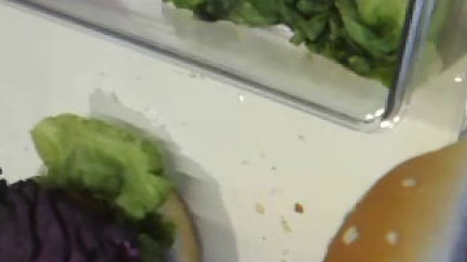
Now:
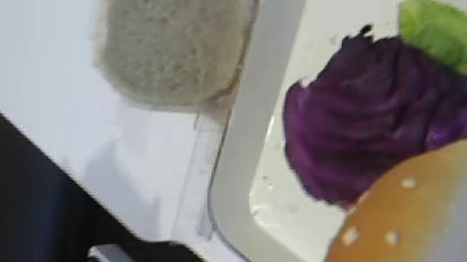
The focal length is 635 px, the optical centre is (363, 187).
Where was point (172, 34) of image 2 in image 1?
out of view
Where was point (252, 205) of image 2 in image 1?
out of view
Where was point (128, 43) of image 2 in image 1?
out of view
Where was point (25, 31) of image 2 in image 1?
out of view
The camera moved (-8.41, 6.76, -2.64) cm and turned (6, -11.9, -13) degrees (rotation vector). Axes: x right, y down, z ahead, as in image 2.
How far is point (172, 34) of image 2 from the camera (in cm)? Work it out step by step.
Same point in image 1: out of view, so can't triangulate
Depth by eye ~ 36.0 cm
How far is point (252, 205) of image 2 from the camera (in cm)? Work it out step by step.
Same point in image 1: out of view, so can't triangulate
Depth by eye ~ 40.0 cm
